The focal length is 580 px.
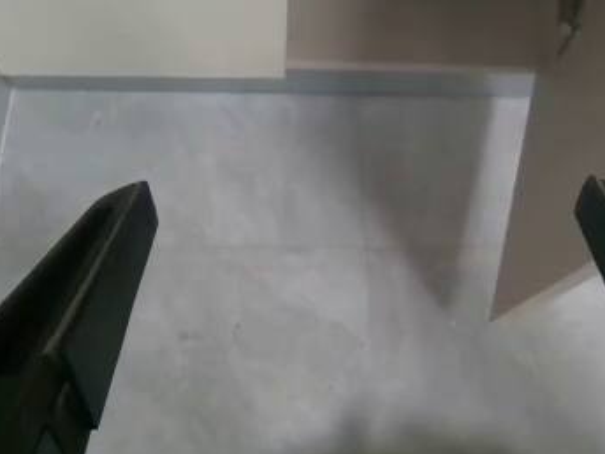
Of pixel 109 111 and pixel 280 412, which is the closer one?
pixel 280 412

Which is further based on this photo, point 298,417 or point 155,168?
point 155,168

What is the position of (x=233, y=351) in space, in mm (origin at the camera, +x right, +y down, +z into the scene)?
(-94, 170, 798)

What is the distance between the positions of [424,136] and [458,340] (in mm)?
339

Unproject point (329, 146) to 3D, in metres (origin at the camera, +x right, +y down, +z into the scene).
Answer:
(0.046, -0.130, 0.928)

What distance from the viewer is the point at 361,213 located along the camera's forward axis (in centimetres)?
88.4

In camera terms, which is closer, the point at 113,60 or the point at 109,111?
the point at 113,60

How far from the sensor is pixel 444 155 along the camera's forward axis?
3.064ft

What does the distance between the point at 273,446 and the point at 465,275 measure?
36.8 cm

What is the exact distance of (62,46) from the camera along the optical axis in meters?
0.75

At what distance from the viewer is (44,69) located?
79.3 cm

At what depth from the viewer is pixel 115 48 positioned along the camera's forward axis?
761mm

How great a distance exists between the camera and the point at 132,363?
2.570 feet

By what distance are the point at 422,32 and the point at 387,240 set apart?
1.049ft

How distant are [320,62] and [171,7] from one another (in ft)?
0.73

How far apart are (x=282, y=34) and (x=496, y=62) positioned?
1.084 feet

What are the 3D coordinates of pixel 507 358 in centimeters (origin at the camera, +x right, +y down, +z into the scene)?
(29.5, 18.7, 81.3)

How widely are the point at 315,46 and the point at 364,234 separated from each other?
28.5 cm

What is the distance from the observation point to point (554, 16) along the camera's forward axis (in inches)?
30.76

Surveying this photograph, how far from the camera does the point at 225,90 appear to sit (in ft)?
3.12

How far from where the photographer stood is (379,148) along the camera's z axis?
3.059 ft
